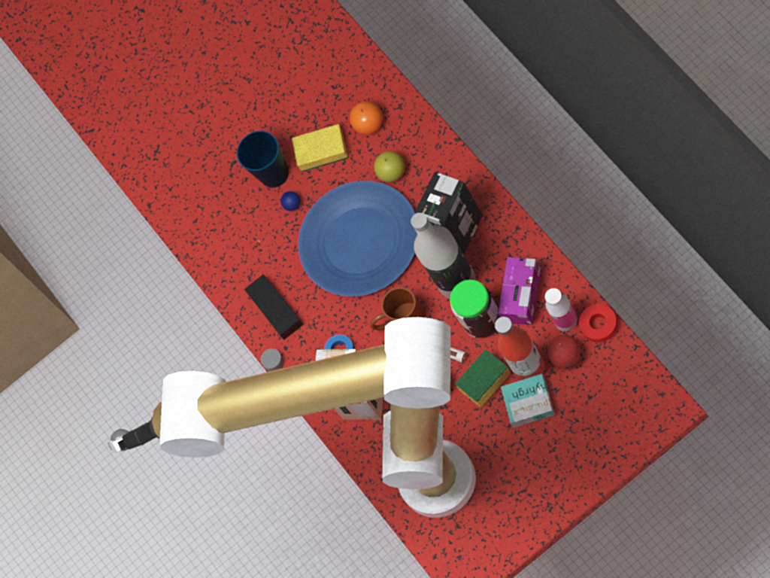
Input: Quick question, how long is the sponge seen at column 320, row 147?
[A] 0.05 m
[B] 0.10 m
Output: [B]
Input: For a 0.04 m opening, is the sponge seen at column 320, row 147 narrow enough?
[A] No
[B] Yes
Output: [A]
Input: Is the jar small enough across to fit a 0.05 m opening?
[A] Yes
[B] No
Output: [B]
